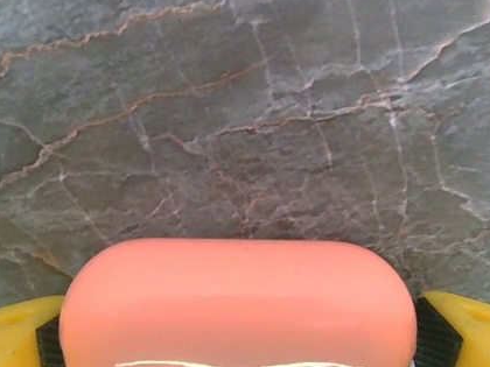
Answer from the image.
How far from the camera would you say the salmon-pink charging case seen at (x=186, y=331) is, in cm? Roughly is fine. Write numbers in words.
Answer:
seven centimetres
State the lateral offset of the salmon-pink charging case with respect to the gripper tips. [cm] Roughly is fine. Write numbers in words.
Answer:
one centimetre left
